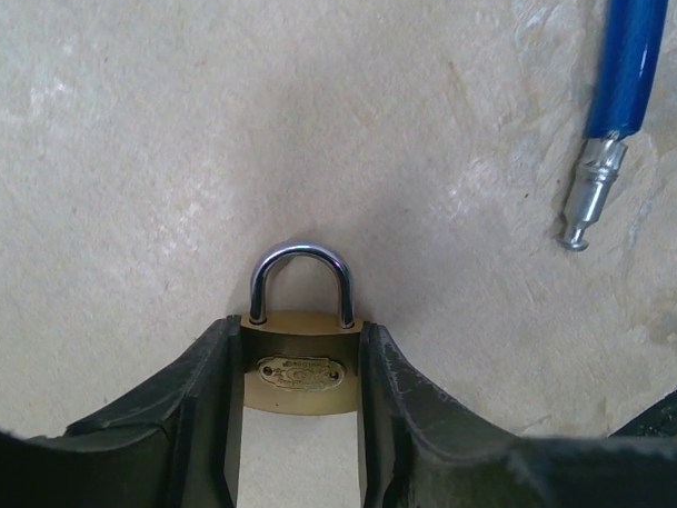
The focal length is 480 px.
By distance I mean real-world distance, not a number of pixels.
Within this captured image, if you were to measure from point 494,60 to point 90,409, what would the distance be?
0.550ft

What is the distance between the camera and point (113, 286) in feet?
0.478

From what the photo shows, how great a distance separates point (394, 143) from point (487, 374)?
8.5cm

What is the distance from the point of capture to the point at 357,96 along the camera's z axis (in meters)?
0.130

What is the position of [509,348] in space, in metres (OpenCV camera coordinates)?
(0.057, 0.032, 0.160)

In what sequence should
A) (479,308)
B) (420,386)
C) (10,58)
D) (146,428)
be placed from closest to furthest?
(146,428)
(420,386)
(10,58)
(479,308)

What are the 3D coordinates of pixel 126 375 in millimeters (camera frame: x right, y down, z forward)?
(-71, 40, 157)

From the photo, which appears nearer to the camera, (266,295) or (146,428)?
(146,428)

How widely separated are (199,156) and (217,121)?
11 millimetres

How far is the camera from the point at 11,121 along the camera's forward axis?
0.128m

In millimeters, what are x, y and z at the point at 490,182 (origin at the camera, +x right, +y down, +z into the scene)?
(44, -21, 140)

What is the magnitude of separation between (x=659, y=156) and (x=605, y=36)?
0.039 metres

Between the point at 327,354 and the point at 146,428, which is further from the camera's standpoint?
the point at 327,354

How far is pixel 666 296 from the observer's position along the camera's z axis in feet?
0.512

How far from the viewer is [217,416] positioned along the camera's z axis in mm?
95

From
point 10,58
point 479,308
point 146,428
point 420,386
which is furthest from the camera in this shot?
point 479,308

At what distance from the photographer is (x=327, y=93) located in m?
0.130

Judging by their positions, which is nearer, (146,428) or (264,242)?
(146,428)

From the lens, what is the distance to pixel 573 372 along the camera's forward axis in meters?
0.165

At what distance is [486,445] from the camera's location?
0.062 metres

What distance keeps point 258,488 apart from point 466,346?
0.306 ft

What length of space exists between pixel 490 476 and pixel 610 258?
0.133 m

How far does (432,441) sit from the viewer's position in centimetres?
6.4
